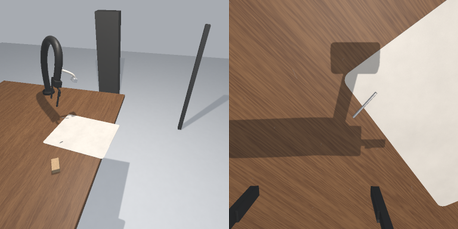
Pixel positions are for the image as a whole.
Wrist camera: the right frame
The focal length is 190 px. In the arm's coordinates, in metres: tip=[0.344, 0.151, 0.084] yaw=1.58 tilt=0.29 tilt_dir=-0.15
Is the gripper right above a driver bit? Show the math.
Driver bit: at (364, 104)
Where the gripper would land: (329, 128)
Gap right in the picture ≈ 0.046 m
Gap up in the picture ≈ 0.039 m
Picture right, in the arm's axes = (cos(yaw), sin(yaw)) = (cos(1.58), sin(1.58)) = (-0.009, 1.000)
Picture up, in the arm's axes = (-sin(yaw), cos(yaw)) = (-1.000, -0.009)
Move = gap right × picture right + gap up × picture up = 0.046 × (-0.009, 1.000) + 0.039 × (-1.000, -0.009) = (-0.039, 0.046) m
Goal = tip + move = (0.344, 0.151) + (-0.039, 0.046) = (0.305, 0.197) m
Distance to move = √((-0.039)² + 0.046²) = 0.060 m
Lined up (within 0.02 m)? 0.060 ≥ 0.02, so no
